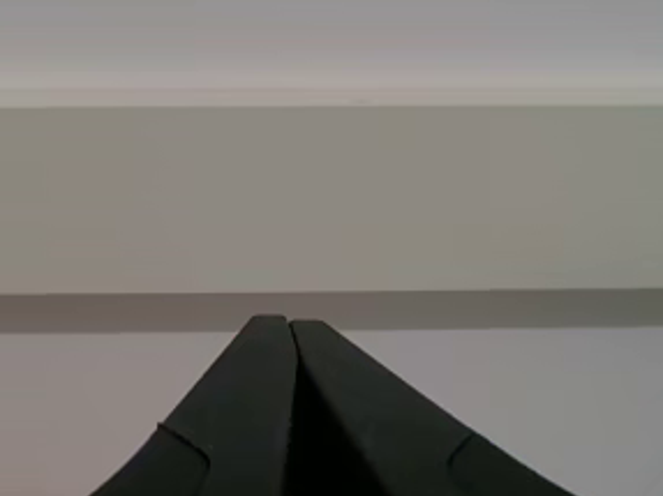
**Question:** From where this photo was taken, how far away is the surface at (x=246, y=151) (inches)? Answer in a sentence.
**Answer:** The camera sees the surface at (x=246, y=151) at a depth of 13.2 in.

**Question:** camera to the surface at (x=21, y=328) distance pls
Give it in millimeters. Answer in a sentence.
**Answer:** From the lens, the surface at (x=21, y=328) is about 352 mm away.

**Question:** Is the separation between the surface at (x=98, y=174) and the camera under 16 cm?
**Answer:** no

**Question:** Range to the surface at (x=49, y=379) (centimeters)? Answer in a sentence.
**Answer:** The surface at (x=49, y=379) has a depth from the camera of 35.4 cm.

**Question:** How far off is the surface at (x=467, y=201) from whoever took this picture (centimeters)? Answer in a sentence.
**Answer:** The z-distance from the camera to the surface at (x=467, y=201) is 33.6 cm.

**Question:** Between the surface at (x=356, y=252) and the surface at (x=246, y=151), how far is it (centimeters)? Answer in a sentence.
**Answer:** The straight-line distance between the surface at (x=246, y=151) and the surface at (x=356, y=252) is 5.5 cm.

